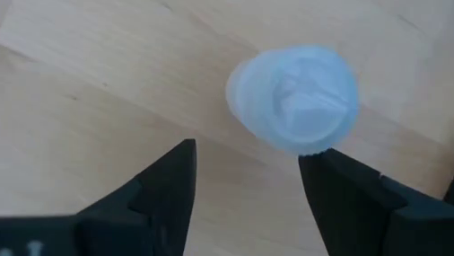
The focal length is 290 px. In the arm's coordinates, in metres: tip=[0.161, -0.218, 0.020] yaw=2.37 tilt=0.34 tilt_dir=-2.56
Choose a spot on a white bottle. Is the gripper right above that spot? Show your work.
White bottle: at (292, 87)
Going straight down, the gripper lands at: (242, 140)
Gap right in the image ≈ 0.007 m
Gap up in the image ≈ 0.025 m
Image right, in the arm's axes = (cos(yaw), sin(yaw)) = (cos(2.37), sin(2.37)) = (-0.717, 0.697)
Image up, in the arm's axes = (-sin(yaw), cos(yaw)) = (-0.697, -0.717)
Move = gap right × image right + gap up × image up = 0.007 × (-0.717, 0.697) + 0.025 × (-0.697, -0.717) = (-0.022, -0.013) m
New position = tip + move = (0.161, -0.218) + (-0.022, -0.013) = (0.139, -0.231) m
Distance to move = √((-0.022)² + (-0.013)²) = 0.026 m
Lined up (within 0.02 m)? 0.026 ≥ 0.02, so no
